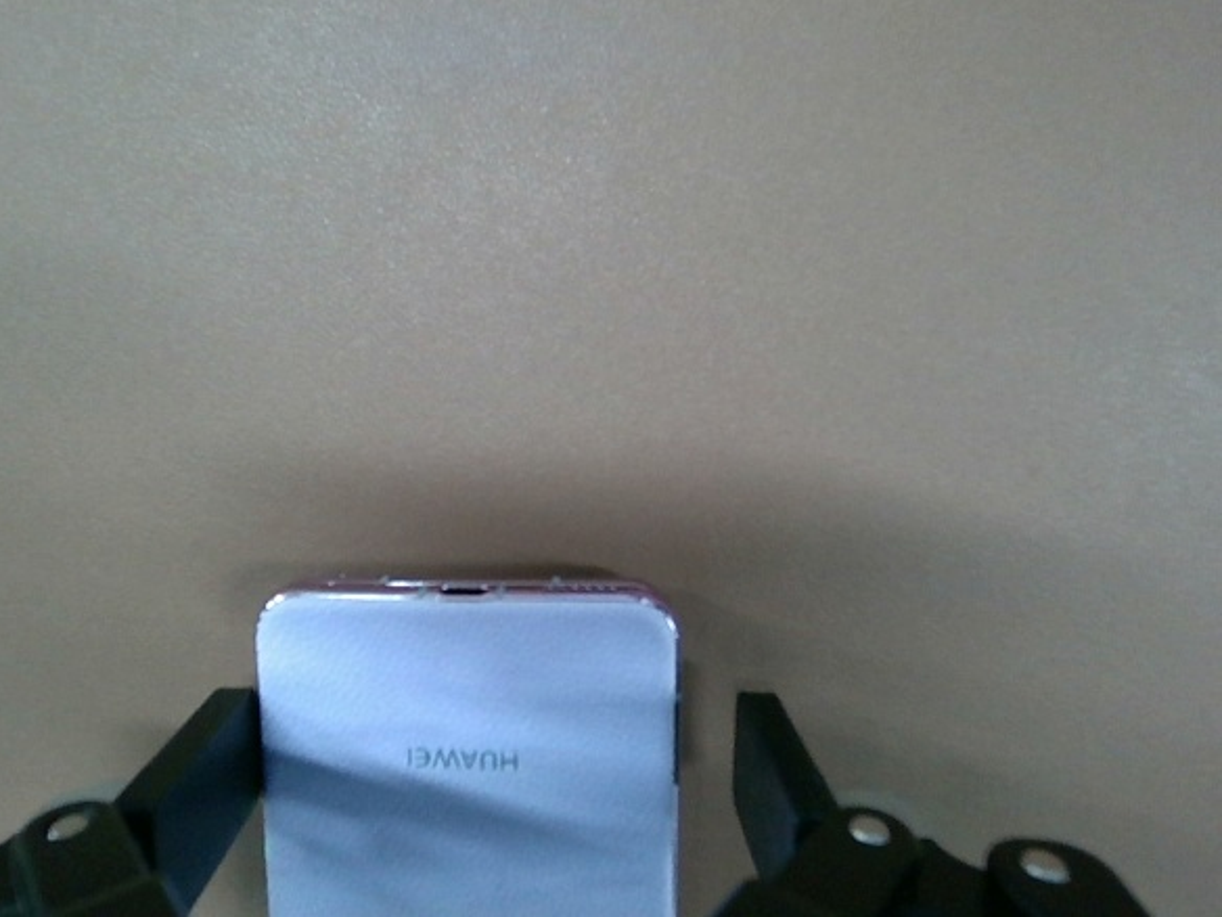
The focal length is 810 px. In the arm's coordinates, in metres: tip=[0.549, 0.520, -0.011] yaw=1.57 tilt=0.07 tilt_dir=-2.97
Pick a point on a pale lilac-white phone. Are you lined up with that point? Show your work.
Pale lilac-white phone: at (469, 740)
Spot straight below the gripper: (504, 712)
Gap right in the image ≈ -0.004 m
Gap up in the image ≈ 0.006 m, after correcting for the viewing angle (in raw pixels, the point is below the landing spot)
Image right, in the arm's axes = (cos(yaw), sin(yaw)) = (cos(1.57), sin(1.57)) = (0.001, 1.000)
Image up, in the arm's axes = (-sin(yaw), cos(yaw)) = (-1.000, 0.001)
Move = gap right · image right + gap up · image up = -0.004 · (0.001, 1.000) + 0.006 · (-1.000, 0.001) = (-0.006, -0.004) m
Target = tip + move = (0.549, 0.520) + (-0.006, -0.004) = (0.543, 0.516) m
Distance to move = √((-0.006)² + (-0.004)²) = 0.007 m
Lined up (within 0.02 m)? 0.007 < 0.02, so yes
